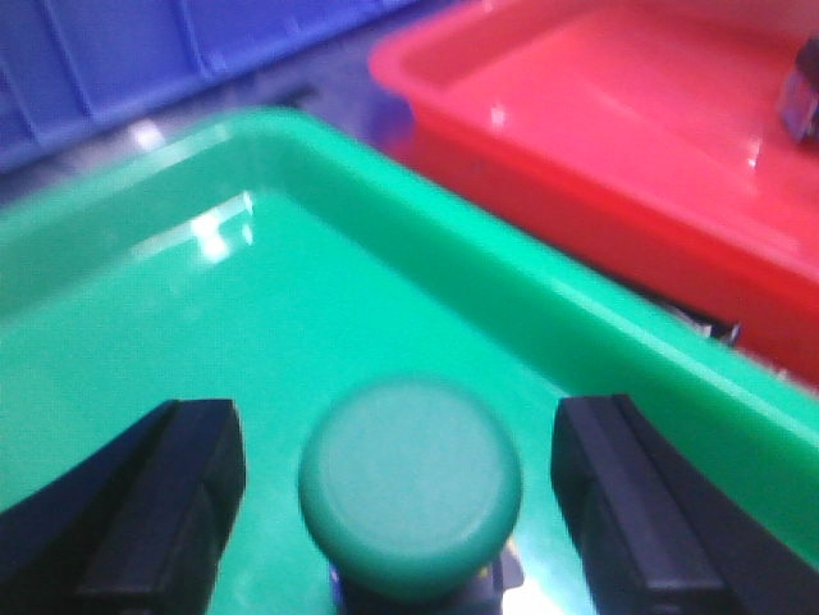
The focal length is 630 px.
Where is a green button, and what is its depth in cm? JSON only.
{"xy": [410, 481], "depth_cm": 11.1}
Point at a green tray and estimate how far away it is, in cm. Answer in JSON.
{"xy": [155, 320], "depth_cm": 24.6}
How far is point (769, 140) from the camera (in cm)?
31.2
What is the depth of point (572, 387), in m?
0.208
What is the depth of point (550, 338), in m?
0.209
